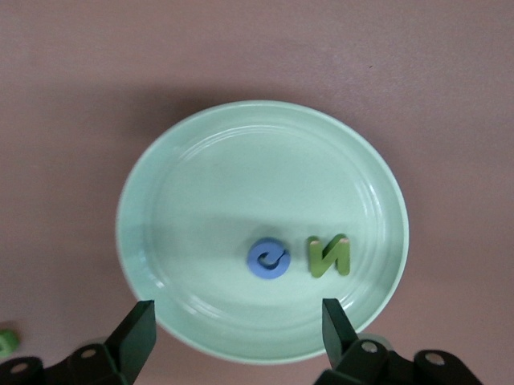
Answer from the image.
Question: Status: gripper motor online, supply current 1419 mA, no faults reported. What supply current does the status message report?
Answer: 1419 mA

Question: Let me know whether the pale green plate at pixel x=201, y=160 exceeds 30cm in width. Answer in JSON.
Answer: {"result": false}

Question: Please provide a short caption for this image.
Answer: Two small letter-shaped pieces on a plate

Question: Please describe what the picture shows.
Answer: A pale green plate holding a blue rounded piece and a green N-shaped piece rests on a pinkish-brown surface, with two black gripper fingers at the lower edge and part of another green object at the lower left.

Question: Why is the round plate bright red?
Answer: The plate is not red; it is pale mint green.

